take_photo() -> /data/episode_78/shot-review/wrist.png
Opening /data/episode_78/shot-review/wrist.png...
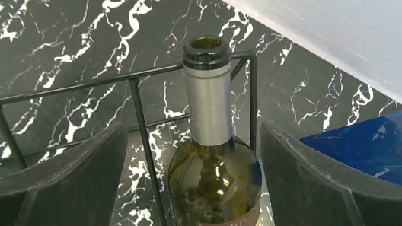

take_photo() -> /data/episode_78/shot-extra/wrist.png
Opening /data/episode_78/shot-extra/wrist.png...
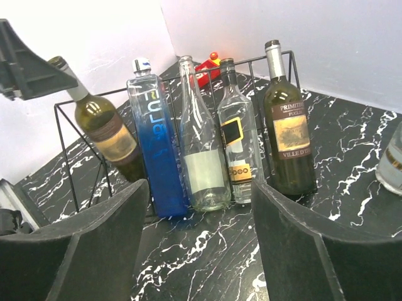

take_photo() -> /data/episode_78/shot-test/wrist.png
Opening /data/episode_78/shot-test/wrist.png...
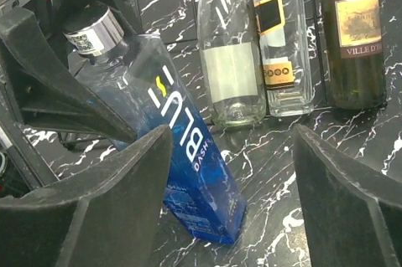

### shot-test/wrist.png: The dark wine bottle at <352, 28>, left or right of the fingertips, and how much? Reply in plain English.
My estimate is 0.151 meters to the right.

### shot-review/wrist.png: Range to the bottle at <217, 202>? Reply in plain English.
Maybe 0.206 meters.

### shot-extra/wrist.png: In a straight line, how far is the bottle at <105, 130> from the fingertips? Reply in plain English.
0.344 meters, roughly.

